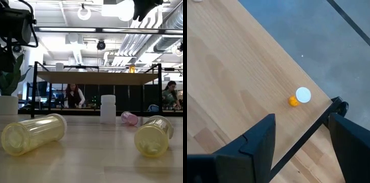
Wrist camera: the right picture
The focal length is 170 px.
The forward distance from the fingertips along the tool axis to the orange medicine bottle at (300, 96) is 154 mm.
